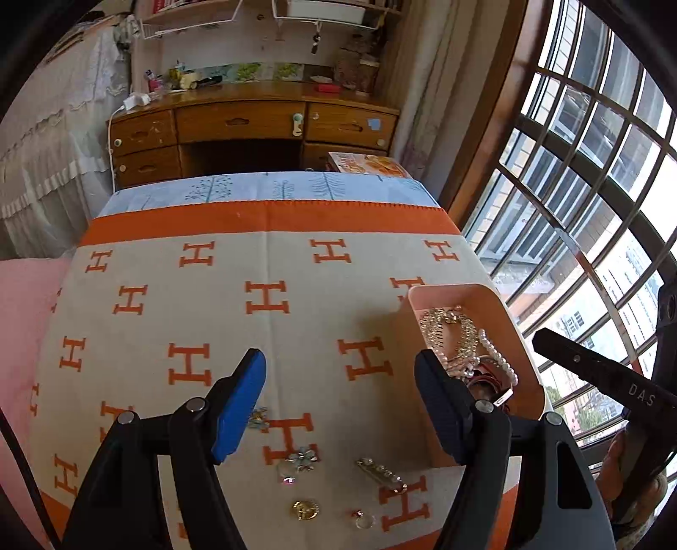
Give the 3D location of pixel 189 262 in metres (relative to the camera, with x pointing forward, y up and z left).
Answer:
(0.288, 0.031, 0.185)

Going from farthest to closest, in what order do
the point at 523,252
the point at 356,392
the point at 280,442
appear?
the point at 523,252 → the point at 356,392 → the point at 280,442

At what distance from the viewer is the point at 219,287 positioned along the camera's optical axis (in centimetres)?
27.4

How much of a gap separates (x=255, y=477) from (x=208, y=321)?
0.524 ft

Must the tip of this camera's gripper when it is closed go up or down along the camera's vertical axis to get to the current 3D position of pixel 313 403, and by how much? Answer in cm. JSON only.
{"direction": "down", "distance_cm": 6.8}

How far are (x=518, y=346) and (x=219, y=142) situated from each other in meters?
1.14

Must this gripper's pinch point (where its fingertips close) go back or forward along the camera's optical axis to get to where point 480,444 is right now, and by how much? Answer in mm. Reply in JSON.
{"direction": "back", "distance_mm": 75}

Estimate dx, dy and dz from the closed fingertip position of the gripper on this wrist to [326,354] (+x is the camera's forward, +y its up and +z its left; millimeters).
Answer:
(116, -30, 10)

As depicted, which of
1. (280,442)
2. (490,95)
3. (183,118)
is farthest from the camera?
(183,118)

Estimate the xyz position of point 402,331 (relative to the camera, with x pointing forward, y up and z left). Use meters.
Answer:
(0.261, -0.045, -0.068)

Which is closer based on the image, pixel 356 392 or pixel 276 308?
pixel 356 392

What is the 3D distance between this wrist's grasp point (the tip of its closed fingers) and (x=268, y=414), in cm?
11.9

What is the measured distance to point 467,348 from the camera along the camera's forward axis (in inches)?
9.97

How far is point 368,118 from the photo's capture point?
31.81 inches

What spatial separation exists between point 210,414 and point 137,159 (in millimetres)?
1165

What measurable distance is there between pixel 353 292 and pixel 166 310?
215 millimetres

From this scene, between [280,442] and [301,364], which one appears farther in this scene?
[301,364]

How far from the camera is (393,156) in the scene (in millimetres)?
930

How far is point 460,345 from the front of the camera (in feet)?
0.85

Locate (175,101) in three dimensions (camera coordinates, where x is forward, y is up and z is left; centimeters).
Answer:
(65.0, 70.4, 61.1)

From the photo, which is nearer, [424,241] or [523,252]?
[424,241]

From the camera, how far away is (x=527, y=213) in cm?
102.8

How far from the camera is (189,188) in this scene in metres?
0.39

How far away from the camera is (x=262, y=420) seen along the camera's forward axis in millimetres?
196

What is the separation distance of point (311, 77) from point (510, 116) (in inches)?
39.38

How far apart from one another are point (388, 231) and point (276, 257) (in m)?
0.17

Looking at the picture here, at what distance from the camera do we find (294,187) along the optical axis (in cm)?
42.6
